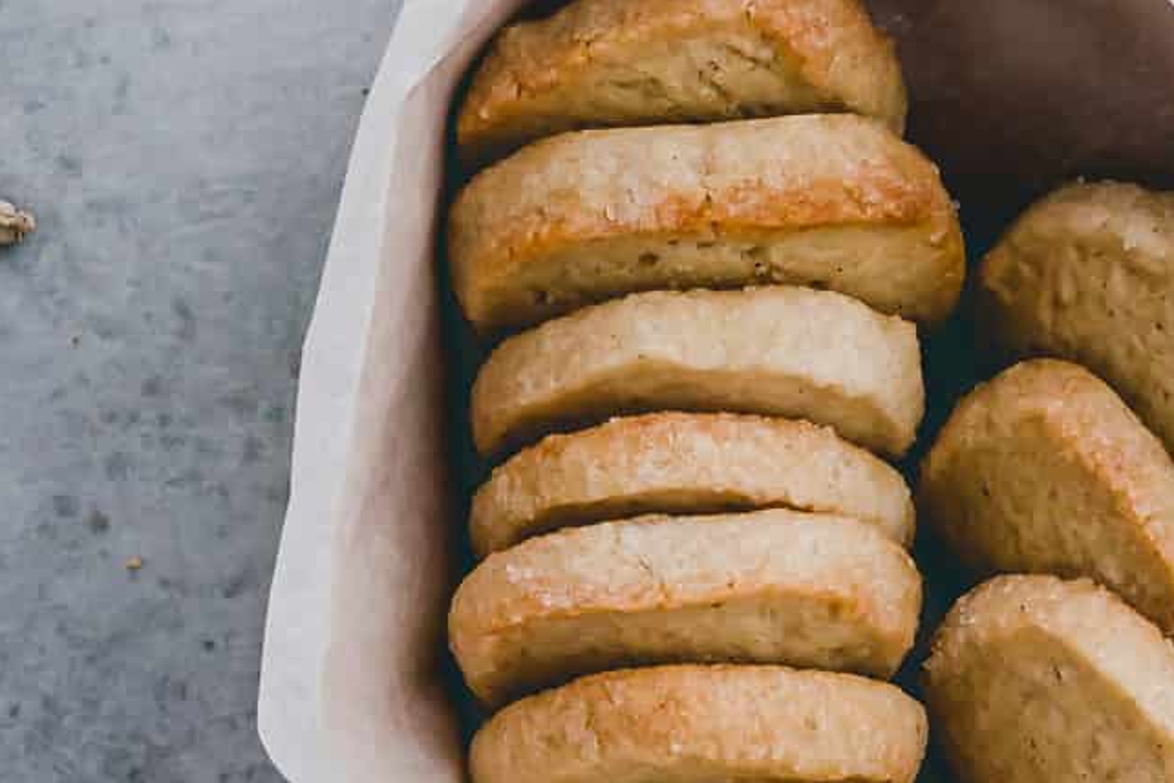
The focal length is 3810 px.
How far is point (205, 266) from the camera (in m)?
0.454
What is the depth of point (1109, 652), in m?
0.417
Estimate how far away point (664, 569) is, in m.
0.400
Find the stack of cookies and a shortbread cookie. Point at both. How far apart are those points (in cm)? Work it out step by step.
Stack of cookies: pixel (750, 745), depth: about 40.1 cm
Shortbread cookie: pixel (708, 218), depth: about 40.8 cm
Difference in the image plane: about 5.7 cm
Depth difference = 40.8 - 40.1 = 0.7 cm
Total distance = sqrt(difference in the image plane^2 + depth difference^2) = sqrt(5.7^2 + 0.7^2) = 5.7 cm
